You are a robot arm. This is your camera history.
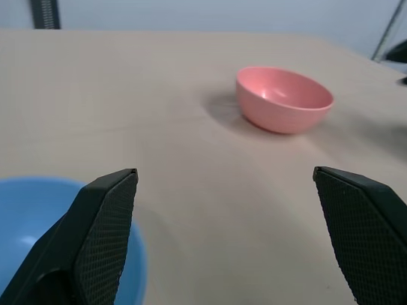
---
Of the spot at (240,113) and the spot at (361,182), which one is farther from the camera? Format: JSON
{"result": "spot at (240,113)"}
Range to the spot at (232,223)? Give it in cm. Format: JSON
{"result_cm": 24.8}
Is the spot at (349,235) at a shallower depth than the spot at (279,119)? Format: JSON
{"result": true}
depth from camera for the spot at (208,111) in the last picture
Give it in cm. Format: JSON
{"result_cm": 40.7}
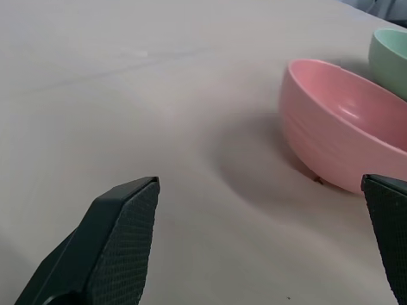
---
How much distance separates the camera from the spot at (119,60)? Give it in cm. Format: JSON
{"result_cm": 35.6}
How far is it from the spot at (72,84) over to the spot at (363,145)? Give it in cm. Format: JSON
{"result_cm": 24.3}
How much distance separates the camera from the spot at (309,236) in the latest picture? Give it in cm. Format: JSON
{"result_cm": 20.9}
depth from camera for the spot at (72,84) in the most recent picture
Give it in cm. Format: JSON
{"result_cm": 30.6}
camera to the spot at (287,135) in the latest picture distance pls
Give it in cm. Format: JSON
{"result_cm": 23.9}
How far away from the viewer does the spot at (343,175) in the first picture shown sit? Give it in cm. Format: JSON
{"result_cm": 8.7}
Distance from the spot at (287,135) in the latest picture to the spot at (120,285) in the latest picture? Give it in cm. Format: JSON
{"result_cm": 19.0}
